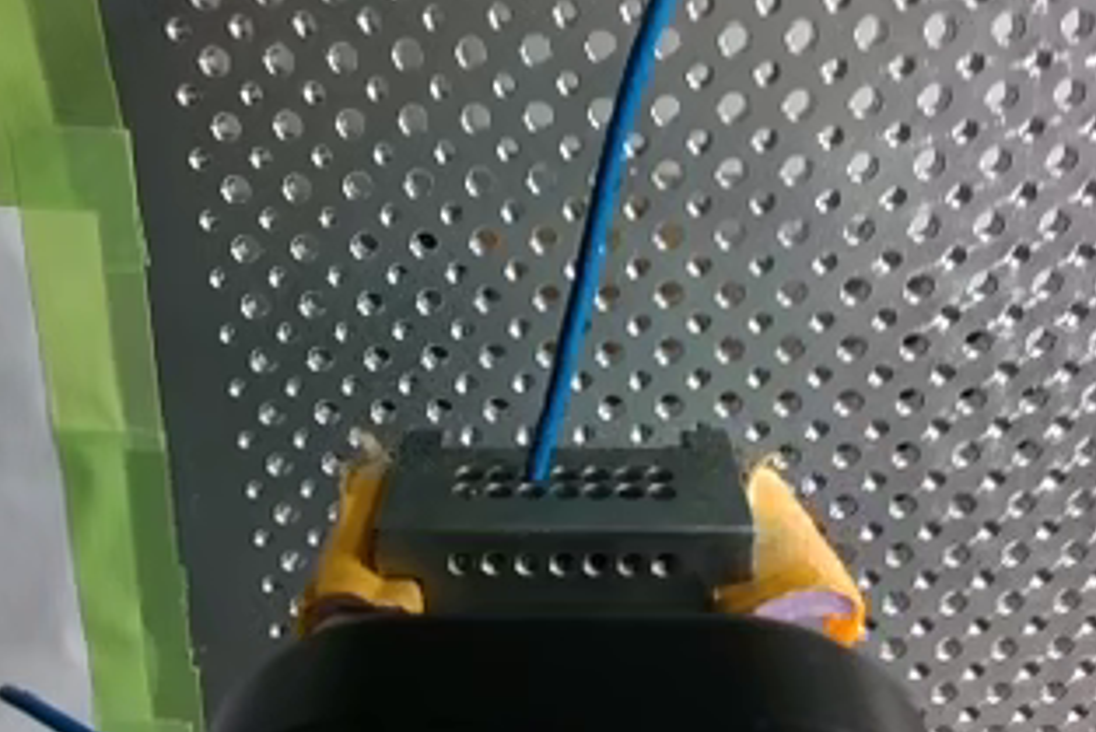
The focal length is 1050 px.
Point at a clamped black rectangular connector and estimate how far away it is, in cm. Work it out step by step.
Location: (618, 537)
Endpoints: (375, 525), (750, 520)
Apparent size = sqrt((750 - 375)^2 + (525 - 520)^2) = 375 px
Physical size: about 4.4 cm
Distance = focal length * physical size / apparent size = 1050 * 4.4 / 375 = 12.3 cm
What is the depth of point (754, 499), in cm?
13.7
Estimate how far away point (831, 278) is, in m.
0.343
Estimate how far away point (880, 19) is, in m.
0.315
